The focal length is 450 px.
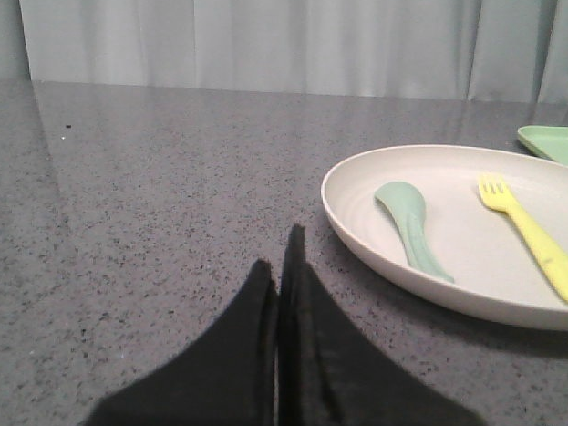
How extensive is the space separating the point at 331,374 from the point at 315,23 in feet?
2.270

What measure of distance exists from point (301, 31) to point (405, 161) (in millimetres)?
391

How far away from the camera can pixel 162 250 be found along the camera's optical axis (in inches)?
11.43

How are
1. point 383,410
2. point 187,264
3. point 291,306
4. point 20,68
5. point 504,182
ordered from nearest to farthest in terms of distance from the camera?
point 383,410 → point 291,306 → point 187,264 → point 504,182 → point 20,68

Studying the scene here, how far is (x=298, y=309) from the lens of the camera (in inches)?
3.74

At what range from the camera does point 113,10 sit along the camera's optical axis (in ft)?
2.280

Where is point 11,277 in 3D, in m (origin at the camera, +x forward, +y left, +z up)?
(0.262, 0.156, -0.037)

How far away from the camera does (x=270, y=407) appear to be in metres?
0.081

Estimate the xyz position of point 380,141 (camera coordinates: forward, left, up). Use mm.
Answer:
(509, -111, 82)

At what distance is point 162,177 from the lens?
400 millimetres

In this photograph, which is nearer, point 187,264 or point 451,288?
point 451,288

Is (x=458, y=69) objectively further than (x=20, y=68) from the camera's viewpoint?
No

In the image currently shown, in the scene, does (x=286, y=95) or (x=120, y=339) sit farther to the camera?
(x=286, y=95)

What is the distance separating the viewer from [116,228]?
31.5cm

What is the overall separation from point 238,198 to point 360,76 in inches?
17.20

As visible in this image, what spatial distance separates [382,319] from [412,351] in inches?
0.96

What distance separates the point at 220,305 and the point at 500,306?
138mm

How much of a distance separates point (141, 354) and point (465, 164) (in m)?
0.309

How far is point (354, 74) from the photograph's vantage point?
0.712 meters

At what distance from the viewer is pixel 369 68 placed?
0.706m

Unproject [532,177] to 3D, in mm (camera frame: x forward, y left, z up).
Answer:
(373, -207, 30)

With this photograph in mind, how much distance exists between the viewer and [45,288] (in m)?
0.253

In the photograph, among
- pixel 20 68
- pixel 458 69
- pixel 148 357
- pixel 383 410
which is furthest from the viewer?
pixel 20 68
